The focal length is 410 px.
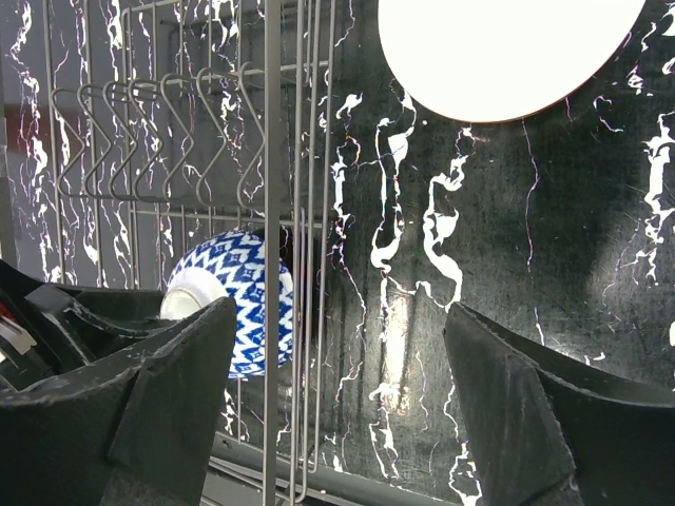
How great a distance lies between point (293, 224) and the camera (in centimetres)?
31.8

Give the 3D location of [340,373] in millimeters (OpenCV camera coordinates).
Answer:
(-1, 91, 324)

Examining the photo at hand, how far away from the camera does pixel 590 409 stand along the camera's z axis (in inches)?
2.40

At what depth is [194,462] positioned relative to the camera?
0.109 metres

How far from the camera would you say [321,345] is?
1.077ft

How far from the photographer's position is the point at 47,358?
190 millimetres

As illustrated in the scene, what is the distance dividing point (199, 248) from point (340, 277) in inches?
4.14

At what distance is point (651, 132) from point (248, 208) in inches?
10.78

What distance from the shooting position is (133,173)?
1.337 ft

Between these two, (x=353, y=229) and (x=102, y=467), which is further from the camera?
(x=353, y=229)

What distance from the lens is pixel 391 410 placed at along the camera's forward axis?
0.307m

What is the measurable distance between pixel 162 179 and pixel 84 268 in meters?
0.168

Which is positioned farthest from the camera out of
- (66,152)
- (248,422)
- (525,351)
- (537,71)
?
(66,152)

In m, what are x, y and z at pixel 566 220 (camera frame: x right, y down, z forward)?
(0.131, -0.021, 0.238)

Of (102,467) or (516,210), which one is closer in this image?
(102,467)

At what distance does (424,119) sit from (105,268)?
372 millimetres

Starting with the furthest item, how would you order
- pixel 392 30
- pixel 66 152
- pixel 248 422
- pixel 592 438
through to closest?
pixel 66 152
pixel 248 422
pixel 392 30
pixel 592 438

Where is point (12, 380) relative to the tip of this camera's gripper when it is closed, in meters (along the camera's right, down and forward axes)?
(-0.131, 0.030, 0.015)

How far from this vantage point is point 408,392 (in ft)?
0.980

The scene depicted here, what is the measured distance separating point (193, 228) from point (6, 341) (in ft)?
0.720

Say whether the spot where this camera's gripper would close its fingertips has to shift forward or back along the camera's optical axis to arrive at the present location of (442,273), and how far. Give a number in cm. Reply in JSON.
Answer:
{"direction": "forward", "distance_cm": 12.7}

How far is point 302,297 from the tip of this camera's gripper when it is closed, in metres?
0.171

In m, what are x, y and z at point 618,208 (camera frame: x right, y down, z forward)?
(0.153, -0.027, 0.226)

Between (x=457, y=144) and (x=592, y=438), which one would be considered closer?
(x=592, y=438)

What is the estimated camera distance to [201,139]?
1.180 ft

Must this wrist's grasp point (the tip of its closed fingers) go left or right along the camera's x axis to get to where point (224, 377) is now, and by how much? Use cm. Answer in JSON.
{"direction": "left", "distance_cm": 3.7}

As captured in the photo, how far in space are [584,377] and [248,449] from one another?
14.44 inches
